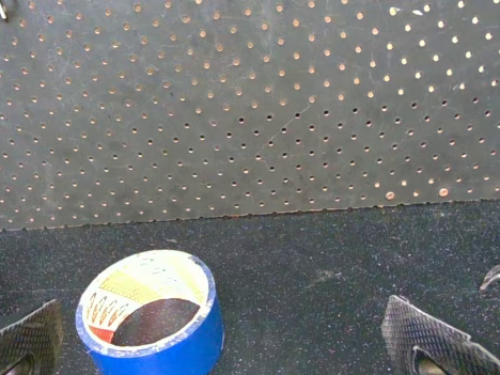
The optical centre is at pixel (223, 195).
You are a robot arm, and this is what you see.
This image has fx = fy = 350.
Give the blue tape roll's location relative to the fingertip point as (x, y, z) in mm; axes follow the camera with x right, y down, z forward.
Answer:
[-28, 66, 106]
